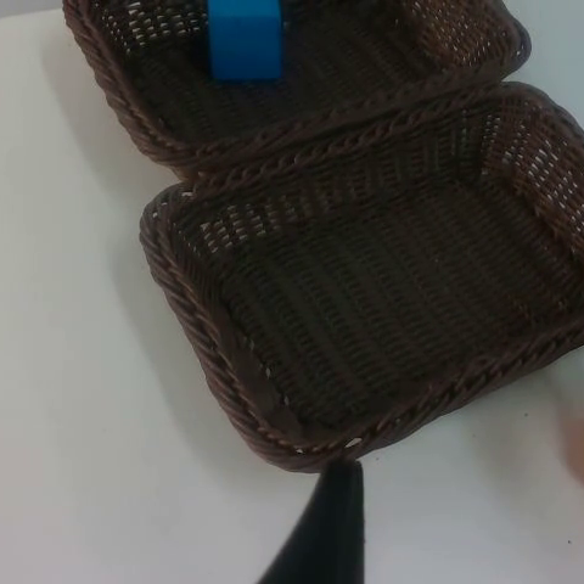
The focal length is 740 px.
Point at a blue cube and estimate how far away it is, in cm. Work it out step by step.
Position in the image: (246, 27)
Opposite edges: (209, 40), (281, 40)
Apparent size = 281 - 209 = 72 px
True size ≈ 5.0 cm
Depth = focal length × true size / apparent size = 740 × 5.0 / 72 = 51.4 cm
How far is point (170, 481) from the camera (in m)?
0.410
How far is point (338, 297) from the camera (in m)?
0.470
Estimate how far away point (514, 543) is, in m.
0.412
